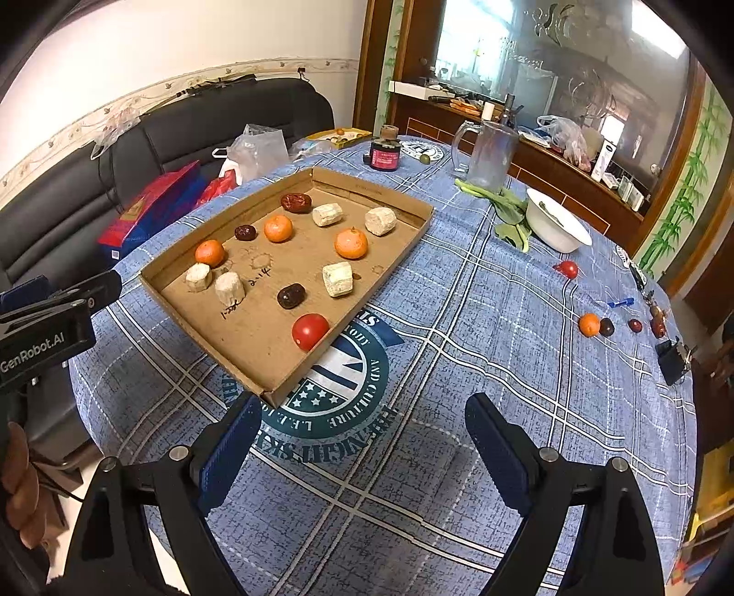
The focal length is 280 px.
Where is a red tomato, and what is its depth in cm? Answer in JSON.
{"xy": [312, 325], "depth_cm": 21.7}
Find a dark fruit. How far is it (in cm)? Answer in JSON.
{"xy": [291, 295], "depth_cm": 24.6}
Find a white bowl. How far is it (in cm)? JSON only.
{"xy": [562, 230], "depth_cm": 35.0}
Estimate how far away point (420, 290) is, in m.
0.29
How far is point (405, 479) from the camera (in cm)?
17.3
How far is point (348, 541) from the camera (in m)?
0.14
